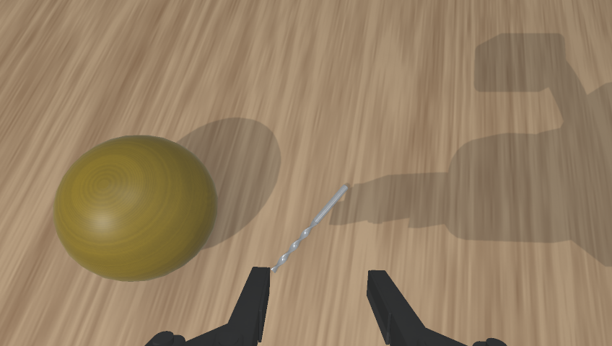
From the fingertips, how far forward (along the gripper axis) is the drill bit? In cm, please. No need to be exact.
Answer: ~6 centimetres
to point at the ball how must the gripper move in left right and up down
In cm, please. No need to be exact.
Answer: Left 7 centimetres / up 3 centimetres
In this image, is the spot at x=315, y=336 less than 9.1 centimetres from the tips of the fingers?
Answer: Yes
